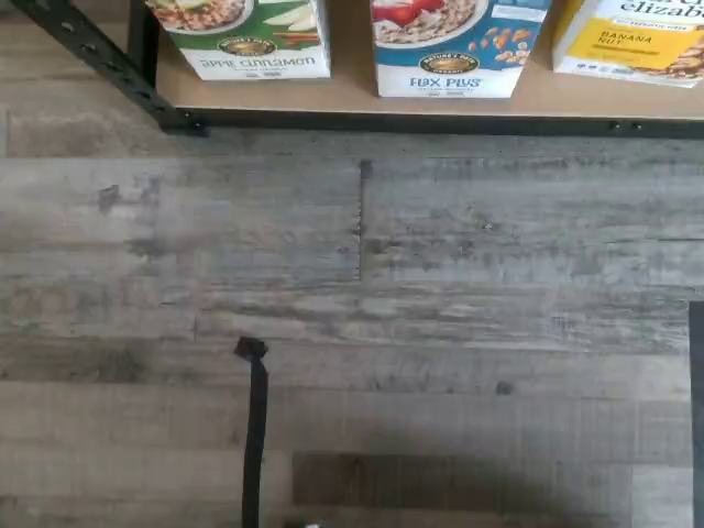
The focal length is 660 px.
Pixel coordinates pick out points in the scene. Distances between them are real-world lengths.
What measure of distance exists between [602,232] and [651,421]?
20.1 cm

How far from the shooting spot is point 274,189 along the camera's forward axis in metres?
0.726

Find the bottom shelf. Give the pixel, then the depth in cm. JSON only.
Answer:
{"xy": [353, 106], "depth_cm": 64.5}

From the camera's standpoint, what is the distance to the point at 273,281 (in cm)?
72.1

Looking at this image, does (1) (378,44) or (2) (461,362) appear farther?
(2) (461,362)

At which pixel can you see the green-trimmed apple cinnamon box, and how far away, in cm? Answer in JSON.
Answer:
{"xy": [250, 40], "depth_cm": 55.2}

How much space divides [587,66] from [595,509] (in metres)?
0.438

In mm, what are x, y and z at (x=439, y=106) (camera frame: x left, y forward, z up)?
(-75, 637, 163)

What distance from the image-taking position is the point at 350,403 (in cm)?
70.8

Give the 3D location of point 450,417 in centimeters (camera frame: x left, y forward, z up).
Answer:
(-9.4, 70.0, -14.9)

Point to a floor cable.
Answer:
(254, 435)

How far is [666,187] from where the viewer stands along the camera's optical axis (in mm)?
698

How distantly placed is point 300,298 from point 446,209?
0.603 ft

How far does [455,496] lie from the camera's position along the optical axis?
69.6cm

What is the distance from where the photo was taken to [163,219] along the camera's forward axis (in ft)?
2.406

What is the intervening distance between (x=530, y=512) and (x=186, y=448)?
370 millimetres

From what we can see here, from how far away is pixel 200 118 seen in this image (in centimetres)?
69.3

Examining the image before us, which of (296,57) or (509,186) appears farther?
(509,186)

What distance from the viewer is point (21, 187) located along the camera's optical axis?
74.7 cm
